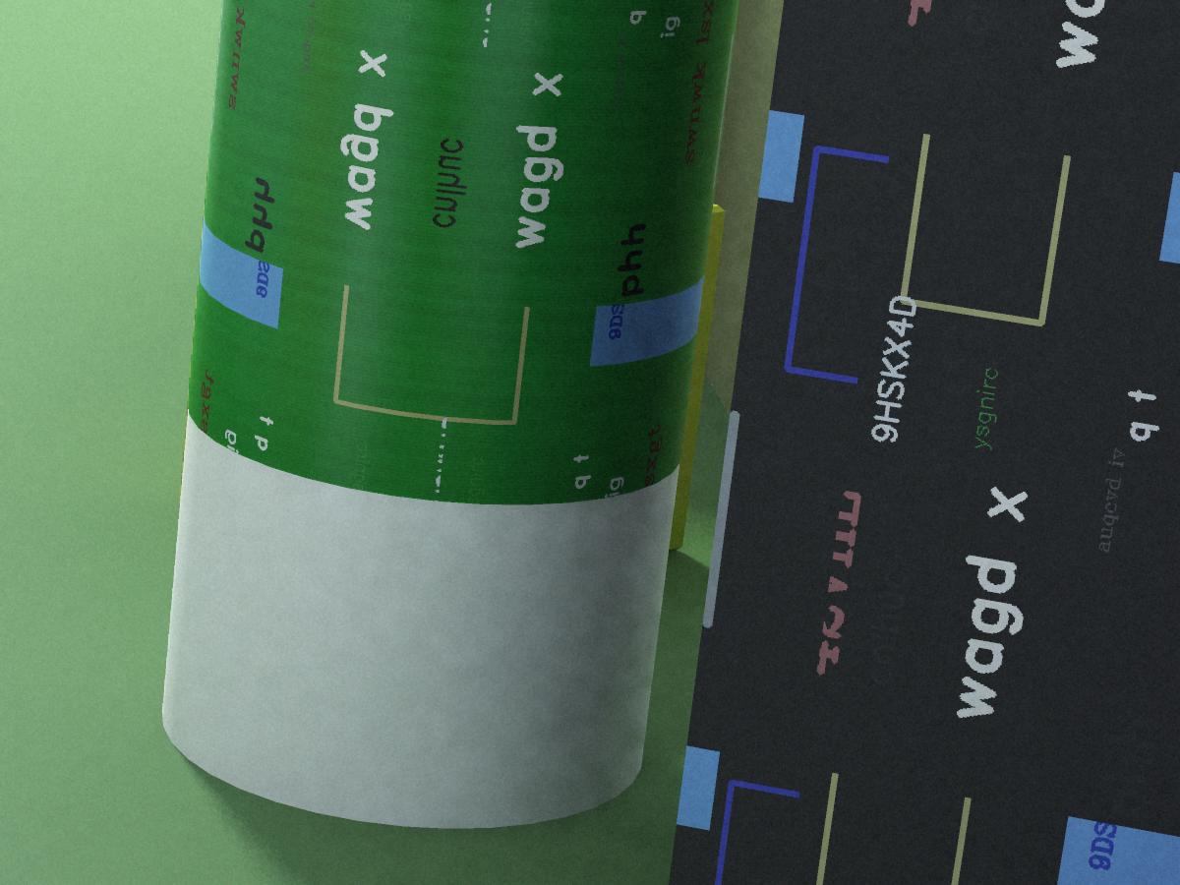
What depth would a depth sensor at the camera report for the spot at pixel <1099, 308> in inches? A rough figure will do.

~14 inches

What depth would a depth sensor at the camera report for the spot at pixel <780, 551> in inches? A rough figure will do.

~14 inches

What depth would a depth sensor at the camera report for the spot at pixel <1047, 352> in inches? A rough figure will do.

~14 inches

What depth would a depth sensor at the camera report for the spot at pixel <172, 535> in inches? A rough figure will do.

~20 inches

